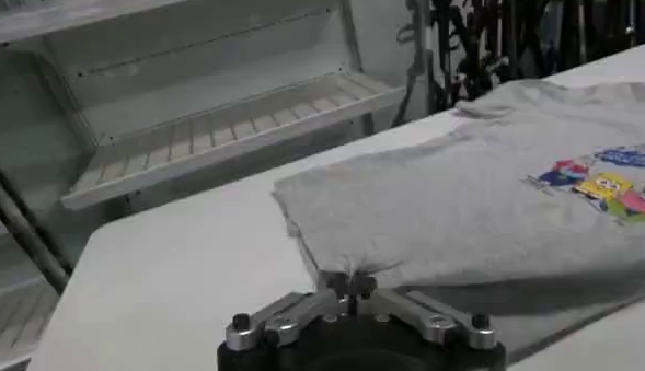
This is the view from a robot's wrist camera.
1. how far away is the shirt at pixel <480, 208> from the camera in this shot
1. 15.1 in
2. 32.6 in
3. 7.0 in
1.
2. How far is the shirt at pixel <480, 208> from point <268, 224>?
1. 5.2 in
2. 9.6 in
2.
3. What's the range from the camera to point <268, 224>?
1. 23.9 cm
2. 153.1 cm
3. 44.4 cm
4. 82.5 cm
3.
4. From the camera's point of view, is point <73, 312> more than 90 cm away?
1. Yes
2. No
2.
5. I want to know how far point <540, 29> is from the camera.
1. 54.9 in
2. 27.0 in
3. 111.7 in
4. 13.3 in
1.
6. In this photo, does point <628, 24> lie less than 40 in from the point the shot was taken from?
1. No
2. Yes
1.
